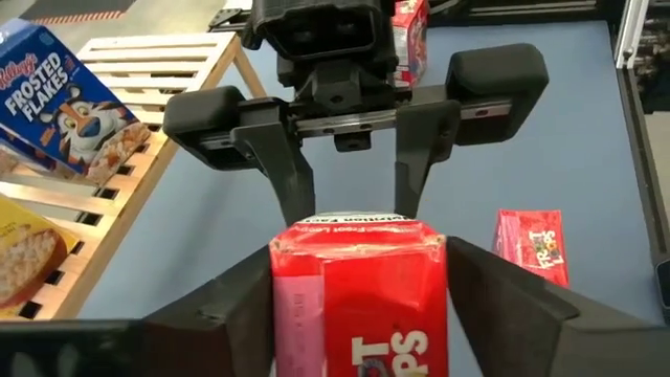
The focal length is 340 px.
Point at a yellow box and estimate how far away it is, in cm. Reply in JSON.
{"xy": [38, 244], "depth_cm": 25.9}
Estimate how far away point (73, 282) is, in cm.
26.7
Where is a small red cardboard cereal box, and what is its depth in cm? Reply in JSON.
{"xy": [359, 262], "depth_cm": 7.6}
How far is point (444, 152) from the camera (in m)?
0.17
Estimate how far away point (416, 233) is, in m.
0.08
